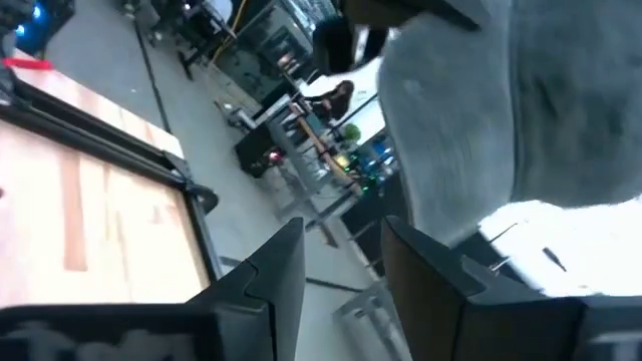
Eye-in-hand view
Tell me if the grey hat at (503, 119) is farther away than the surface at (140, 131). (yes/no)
no

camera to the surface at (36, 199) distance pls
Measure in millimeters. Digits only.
362

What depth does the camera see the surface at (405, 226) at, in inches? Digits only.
3.8

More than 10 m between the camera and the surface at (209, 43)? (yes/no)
no

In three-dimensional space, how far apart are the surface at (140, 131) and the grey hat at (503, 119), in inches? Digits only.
25.3

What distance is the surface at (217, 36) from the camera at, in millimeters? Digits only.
4566

